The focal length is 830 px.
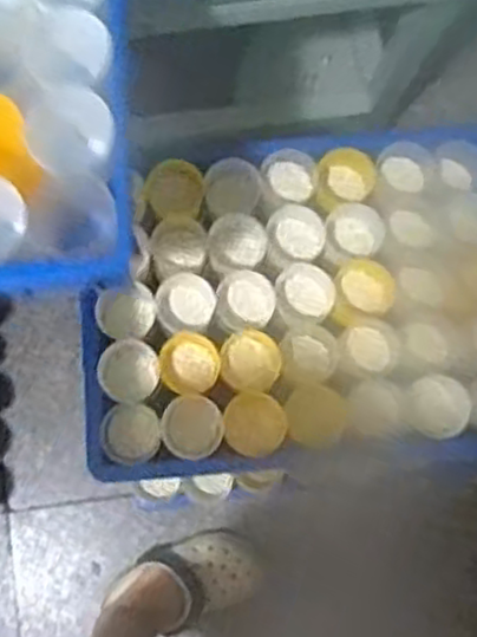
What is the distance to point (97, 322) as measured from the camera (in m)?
0.866

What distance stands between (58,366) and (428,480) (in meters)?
0.593

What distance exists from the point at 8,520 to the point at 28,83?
882 mm

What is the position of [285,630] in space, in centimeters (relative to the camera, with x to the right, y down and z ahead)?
(6.7, 46.9, 134.3)

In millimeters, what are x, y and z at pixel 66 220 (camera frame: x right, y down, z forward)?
(-123, -71, 582)

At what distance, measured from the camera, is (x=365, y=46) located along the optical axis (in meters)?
1.258

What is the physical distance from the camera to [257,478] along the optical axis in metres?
1.129

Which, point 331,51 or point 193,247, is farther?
point 331,51

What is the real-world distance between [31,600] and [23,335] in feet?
1.313

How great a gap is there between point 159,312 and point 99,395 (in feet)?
0.359

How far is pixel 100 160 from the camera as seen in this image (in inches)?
22.99

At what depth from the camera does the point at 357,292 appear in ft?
3.011

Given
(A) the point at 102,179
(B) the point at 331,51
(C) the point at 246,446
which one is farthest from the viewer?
(B) the point at 331,51

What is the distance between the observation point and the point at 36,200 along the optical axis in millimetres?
573

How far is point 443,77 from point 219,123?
15.87 inches

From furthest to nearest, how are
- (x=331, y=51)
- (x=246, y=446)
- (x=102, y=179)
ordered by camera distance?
(x=331, y=51) → (x=246, y=446) → (x=102, y=179)

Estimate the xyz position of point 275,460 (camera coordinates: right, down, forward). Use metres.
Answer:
(0.037, 0.144, 0.891)

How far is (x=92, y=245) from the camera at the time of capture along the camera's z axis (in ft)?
1.926

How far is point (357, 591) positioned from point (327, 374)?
0.552 metres

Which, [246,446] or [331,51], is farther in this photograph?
[331,51]

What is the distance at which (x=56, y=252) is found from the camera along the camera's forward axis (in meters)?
0.580

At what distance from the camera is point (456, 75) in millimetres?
1387
